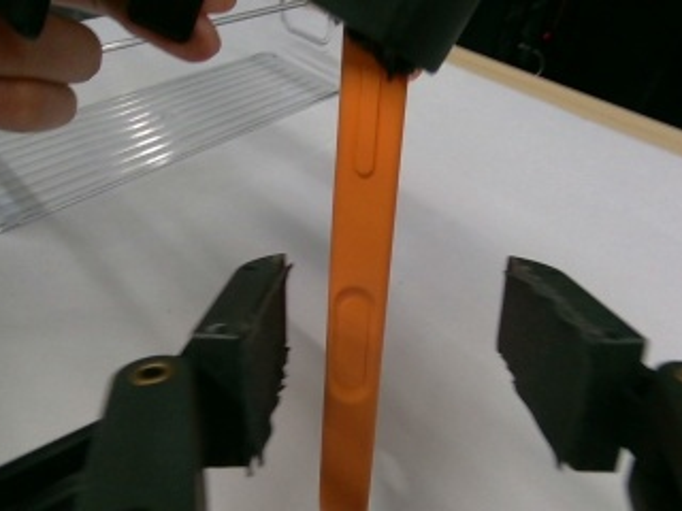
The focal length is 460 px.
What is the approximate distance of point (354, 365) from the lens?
76mm

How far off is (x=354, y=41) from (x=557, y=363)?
0.063 m

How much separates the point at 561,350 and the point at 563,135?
30.5cm

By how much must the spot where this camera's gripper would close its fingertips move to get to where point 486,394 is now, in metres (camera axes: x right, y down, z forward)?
(0.047, 0.049, 0.070)

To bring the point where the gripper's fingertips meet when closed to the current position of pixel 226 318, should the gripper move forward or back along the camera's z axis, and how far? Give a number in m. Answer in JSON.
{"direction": "back", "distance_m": 0.037}

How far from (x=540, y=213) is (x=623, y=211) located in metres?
0.054

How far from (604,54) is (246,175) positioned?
137.1cm

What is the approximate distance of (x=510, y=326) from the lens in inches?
3.77

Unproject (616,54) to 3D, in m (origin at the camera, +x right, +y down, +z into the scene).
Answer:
(0.746, -0.545, 1.228)

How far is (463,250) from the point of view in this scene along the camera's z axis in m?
0.242

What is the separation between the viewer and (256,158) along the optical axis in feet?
0.957

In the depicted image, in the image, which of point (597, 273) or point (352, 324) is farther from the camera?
point (597, 273)

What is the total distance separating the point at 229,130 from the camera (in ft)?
1.020

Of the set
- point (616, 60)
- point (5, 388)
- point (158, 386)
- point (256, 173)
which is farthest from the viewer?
point (616, 60)

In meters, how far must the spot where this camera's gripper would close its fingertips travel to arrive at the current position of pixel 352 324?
0.040

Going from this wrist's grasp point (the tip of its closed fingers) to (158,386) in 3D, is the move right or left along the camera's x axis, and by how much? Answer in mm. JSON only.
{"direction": "left", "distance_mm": 36}

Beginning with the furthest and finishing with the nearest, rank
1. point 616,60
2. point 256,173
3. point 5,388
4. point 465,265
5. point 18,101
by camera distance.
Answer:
1. point 616,60
2. point 256,173
3. point 465,265
4. point 5,388
5. point 18,101

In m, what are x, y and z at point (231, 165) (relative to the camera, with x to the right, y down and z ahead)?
(-0.067, -0.056, 0.285)

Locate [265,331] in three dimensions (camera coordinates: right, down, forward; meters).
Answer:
(-0.013, 0.013, 0.079)

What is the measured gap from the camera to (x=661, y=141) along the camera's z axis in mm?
379

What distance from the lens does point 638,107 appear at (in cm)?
118.4

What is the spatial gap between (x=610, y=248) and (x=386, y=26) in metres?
0.230

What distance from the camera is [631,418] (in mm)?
70

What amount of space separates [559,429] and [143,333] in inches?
6.62

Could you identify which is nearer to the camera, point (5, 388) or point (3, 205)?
point (5, 388)

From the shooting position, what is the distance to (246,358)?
70 millimetres

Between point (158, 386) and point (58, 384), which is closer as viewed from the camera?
point (158, 386)
